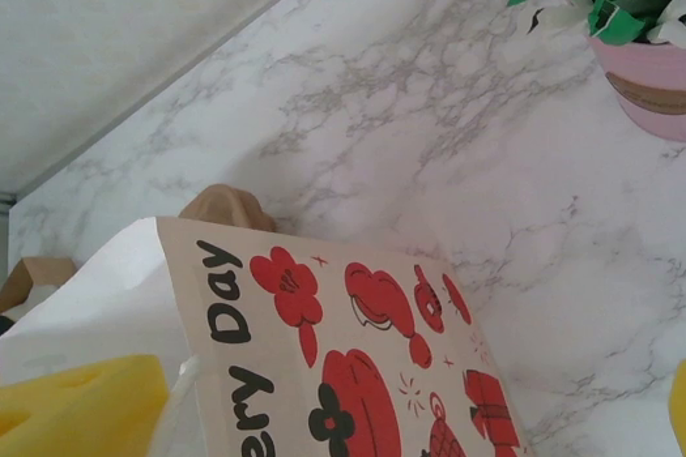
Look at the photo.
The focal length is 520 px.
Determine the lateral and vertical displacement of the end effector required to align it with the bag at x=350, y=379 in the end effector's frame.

left by 3.0 centimeters, then down by 10.2 centimeters

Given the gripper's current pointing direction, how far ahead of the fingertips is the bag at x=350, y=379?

10.1 centimeters

